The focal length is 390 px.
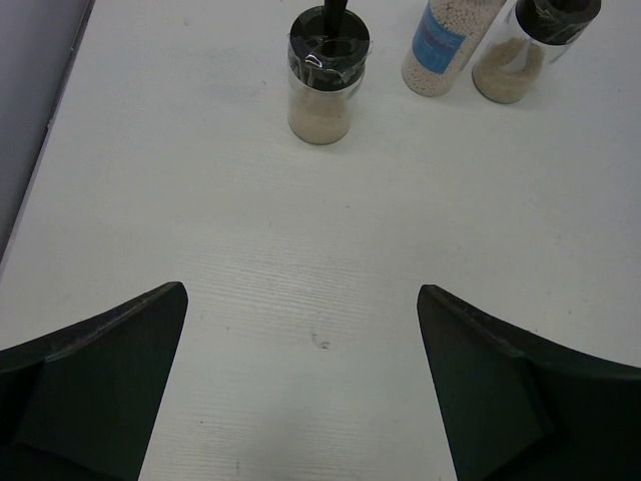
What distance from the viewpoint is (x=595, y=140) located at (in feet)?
1.342

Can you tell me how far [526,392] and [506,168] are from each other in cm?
36.8

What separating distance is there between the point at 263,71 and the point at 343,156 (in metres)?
0.124

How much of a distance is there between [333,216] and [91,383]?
0.294 metres

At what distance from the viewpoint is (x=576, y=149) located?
15.93 inches

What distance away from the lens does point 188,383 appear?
12.64 inches

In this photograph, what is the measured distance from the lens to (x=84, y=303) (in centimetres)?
33.1

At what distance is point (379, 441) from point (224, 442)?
4.93 inches

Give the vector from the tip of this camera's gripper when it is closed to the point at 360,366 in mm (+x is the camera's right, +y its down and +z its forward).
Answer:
(44, 85, 184)

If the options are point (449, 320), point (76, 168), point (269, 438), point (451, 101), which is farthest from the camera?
point (451, 101)

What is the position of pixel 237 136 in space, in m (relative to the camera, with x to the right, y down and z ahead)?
(-0.076, -0.107, 0.381)

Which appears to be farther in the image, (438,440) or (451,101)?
(451,101)

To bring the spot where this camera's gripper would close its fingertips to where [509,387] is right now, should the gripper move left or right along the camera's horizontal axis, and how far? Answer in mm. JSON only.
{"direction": "right", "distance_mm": 47}

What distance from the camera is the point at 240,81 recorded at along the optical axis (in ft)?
1.301

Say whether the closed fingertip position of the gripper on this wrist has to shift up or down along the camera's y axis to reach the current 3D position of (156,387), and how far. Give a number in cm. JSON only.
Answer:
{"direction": "down", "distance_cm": 2.7}

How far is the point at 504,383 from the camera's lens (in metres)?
0.084

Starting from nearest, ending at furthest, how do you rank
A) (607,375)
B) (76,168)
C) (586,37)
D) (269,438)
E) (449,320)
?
(607,375) → (449,320) → (269,438) → (76,168) → (586,37)

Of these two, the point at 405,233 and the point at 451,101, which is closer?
the point at 405,233

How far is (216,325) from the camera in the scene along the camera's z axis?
1.097 ft

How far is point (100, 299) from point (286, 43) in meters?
0.313

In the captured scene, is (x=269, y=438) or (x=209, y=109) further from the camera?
(x=209, y=109)

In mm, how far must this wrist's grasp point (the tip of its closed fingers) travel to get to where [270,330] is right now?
197

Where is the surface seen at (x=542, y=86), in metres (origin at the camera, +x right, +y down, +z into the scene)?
(0.248, -0.175, 0.423)

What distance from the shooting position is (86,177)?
36.0cm

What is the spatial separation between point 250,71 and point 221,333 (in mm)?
263

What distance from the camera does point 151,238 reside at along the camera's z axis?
34.9 centimetres

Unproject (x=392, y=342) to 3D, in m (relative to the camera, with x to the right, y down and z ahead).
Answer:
(0.067, 0.083, 0.341)
